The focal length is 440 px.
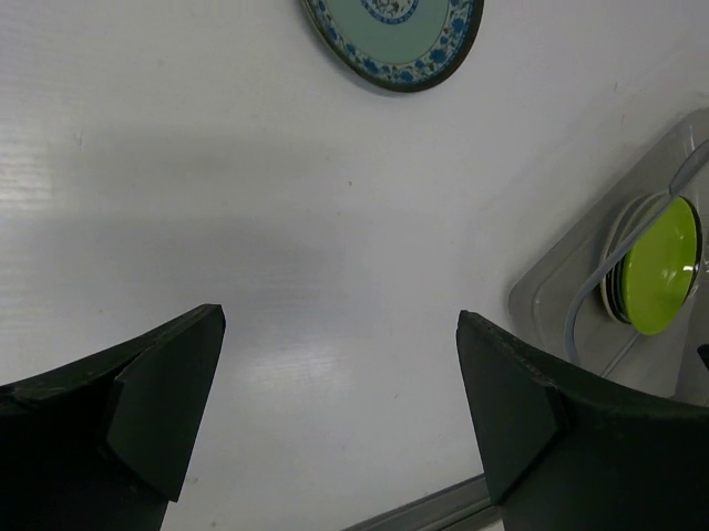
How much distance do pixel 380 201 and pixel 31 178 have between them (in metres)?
0.207

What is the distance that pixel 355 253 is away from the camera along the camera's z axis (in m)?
0.314

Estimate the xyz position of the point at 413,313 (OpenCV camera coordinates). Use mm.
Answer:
(48, 36, 354)

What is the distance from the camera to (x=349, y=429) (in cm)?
34.0

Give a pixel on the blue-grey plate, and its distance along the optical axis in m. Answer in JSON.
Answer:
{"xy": [394, 39], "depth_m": 0.297}

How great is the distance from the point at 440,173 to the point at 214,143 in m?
0.175

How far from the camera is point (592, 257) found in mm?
475

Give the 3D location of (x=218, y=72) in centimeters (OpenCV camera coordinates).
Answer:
(-7.7, -11.2, 24.6)

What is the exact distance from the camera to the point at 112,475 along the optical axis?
8.4cm

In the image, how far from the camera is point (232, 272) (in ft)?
0.884

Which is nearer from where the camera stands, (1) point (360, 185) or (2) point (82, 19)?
(2) point (82, 19)

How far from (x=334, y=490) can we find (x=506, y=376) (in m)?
0.291

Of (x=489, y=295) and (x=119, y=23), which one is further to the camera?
(x=489, y=295)

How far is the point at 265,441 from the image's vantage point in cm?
30.3

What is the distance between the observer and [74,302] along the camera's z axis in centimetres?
22.8

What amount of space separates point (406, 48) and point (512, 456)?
0.285m

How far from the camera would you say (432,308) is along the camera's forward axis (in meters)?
0.363

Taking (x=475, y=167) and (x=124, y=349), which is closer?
(x=124, y=349)
